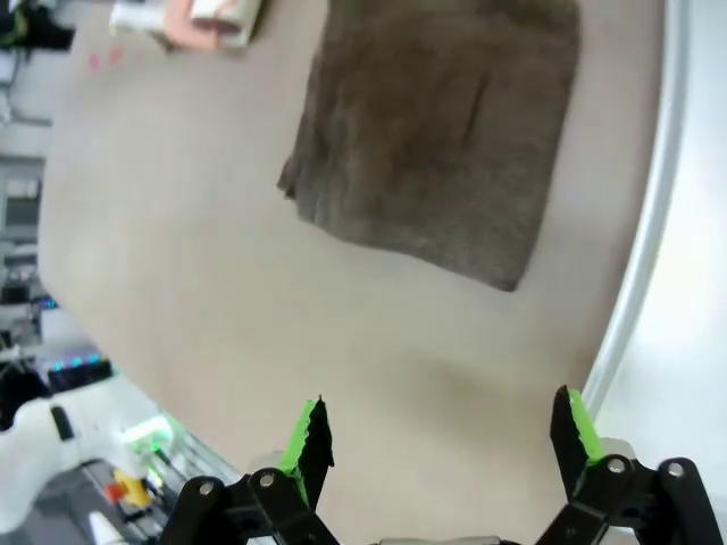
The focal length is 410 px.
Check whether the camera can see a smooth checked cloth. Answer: no
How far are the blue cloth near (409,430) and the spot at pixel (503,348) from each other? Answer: no blue cloth visible
Camera-to-spot at pixel (300,307) range? Answer: 0.275 m
Give me the range from the camera to the cloth near (444,136). Answer: 0.206 m
